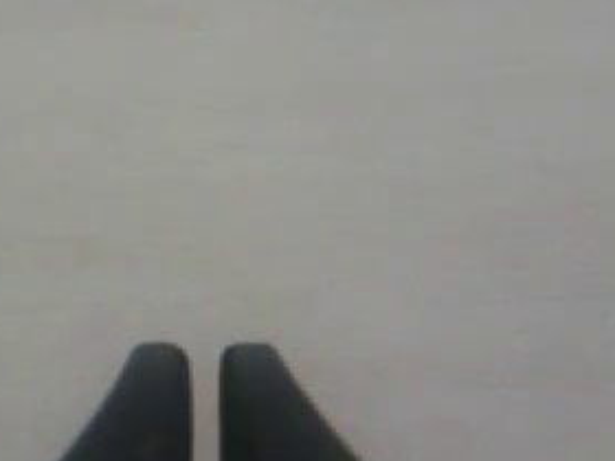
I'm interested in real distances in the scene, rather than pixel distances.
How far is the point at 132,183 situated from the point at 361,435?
0.524 ft

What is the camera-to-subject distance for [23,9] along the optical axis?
0.568 metres

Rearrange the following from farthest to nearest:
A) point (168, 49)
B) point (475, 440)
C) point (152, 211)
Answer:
point (168, 49)
point (152, 211)
point (475, 440)

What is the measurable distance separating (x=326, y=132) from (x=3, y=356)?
0.179 m

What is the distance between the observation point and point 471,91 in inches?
19.82

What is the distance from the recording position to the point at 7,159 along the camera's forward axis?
45.7 centimetres

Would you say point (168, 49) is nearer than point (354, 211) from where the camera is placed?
No

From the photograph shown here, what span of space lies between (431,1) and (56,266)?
0.272 meters

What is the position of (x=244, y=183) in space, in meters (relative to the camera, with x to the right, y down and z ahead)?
(-0.026, -0.019, 0.443)

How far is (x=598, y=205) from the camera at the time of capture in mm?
439

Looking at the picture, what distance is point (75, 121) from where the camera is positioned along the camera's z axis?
48.0cm

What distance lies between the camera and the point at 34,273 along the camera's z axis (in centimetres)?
39.7

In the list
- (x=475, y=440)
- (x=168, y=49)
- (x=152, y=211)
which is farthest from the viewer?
(x=168, y=49)

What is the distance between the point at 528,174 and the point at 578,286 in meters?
0.072

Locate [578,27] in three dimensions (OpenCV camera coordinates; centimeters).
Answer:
(13.6, -10.3, 55.8)

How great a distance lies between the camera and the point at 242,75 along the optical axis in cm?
51.3

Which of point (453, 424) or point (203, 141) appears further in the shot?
point (203, 141)

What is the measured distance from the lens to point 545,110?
1.622 feet

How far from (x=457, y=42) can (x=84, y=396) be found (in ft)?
0.921

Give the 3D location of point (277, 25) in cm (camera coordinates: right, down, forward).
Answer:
(-1.5, -10.6, 55.3)

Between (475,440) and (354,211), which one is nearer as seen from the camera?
(475,440)

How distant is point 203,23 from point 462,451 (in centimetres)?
29.7

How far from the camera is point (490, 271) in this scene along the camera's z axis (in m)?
0.402
